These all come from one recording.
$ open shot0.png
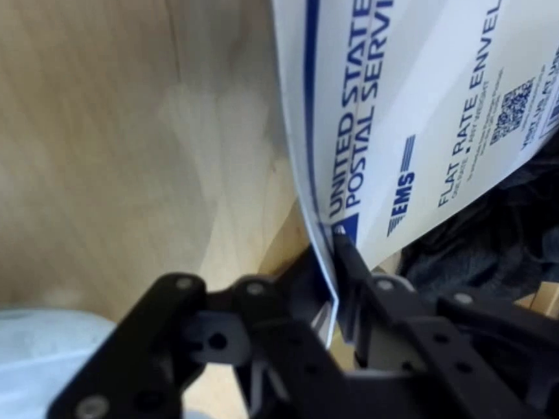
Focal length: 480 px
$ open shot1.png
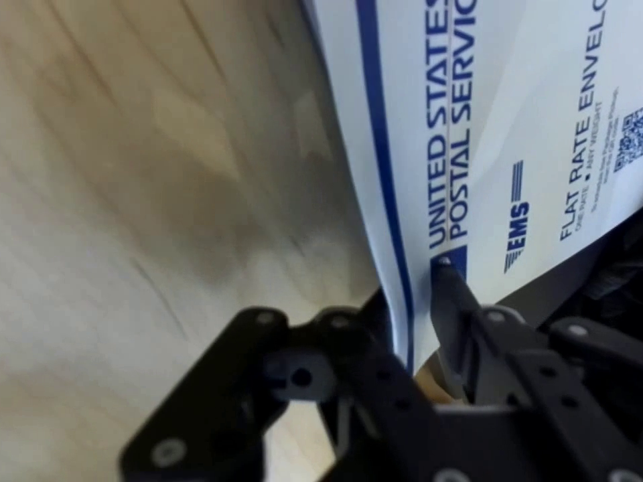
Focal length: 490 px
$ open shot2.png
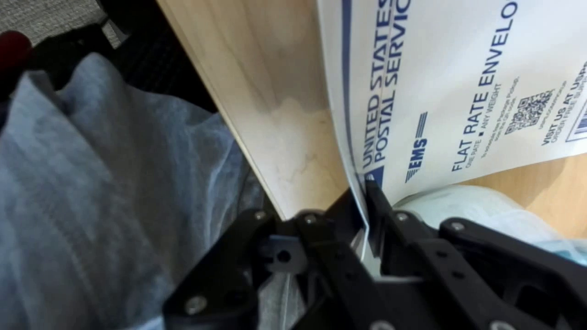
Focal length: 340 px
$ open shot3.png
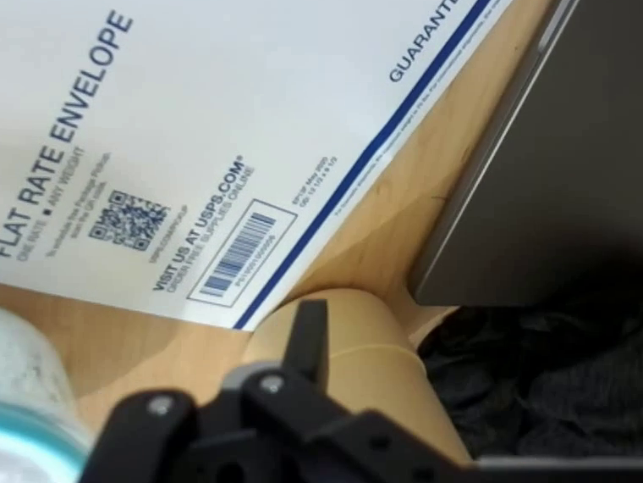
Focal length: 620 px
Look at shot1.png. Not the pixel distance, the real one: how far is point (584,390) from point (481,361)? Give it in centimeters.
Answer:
~2.8cm
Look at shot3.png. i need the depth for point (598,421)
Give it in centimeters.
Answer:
~36.4cm
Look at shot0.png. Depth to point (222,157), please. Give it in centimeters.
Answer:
~18.1cm
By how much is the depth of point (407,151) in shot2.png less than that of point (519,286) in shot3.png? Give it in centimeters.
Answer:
19.3cm
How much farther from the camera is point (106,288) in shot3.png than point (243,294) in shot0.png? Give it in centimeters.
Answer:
17.2cm
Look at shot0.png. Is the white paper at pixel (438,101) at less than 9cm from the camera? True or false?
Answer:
false
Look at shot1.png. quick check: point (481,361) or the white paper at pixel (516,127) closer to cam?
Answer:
point (481,361)
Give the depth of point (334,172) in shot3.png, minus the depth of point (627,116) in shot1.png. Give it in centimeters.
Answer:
10.6cm
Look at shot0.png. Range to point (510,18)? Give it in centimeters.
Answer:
~17.3cm
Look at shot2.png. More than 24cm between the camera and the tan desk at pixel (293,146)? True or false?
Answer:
false
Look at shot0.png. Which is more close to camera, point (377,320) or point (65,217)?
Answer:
point (377,320)
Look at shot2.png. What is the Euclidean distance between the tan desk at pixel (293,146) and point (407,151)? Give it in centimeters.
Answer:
~6.2cm
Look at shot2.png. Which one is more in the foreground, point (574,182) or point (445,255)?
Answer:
point (445,255)
